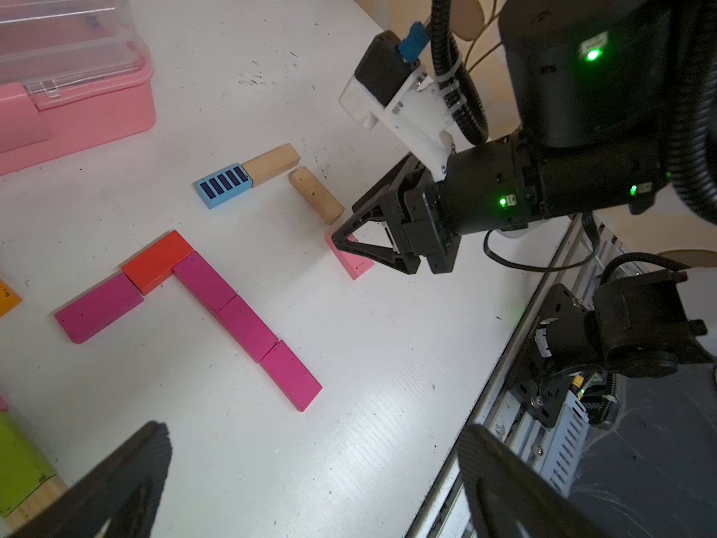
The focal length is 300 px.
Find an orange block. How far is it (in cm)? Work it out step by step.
Location: (148, 270)
Edge pixels: (148, 248), (170, 275)
Apparent size = √((170 − 148)² + (275 − 248)²) = 35 px
True size ≈ 3.2 cm
Distance = focal length × true size / apparent size = 300 × 3.2 / 35 = 27.4 cm
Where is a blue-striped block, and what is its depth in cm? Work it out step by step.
Location: (229, 182)
Edge pixels: (200, 197), (247, 173)
Apparent size = √((247 − 200)² + (197 − 173)²) = 53 px
True size ≈ 6.0 cm
Distance = focal length × true size / apparent size = 300 × 6.0 / 53 = 34.0 cm
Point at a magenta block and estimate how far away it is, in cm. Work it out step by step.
Location: (94, 310)
Edge pixels: (89, 292), (110, 323)
Apparent size = √((110 − 89)² + (323 − 292)²) = 37 px
True size ≈ 3.2 cm
Distance = focal length × true size / apparent size = 300 × 3.2 / 37 = 25.9 cm
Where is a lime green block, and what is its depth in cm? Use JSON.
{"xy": [5, 466], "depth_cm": 20.7}
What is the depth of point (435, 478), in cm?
29.9
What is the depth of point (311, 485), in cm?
26.6
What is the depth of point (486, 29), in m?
0.523
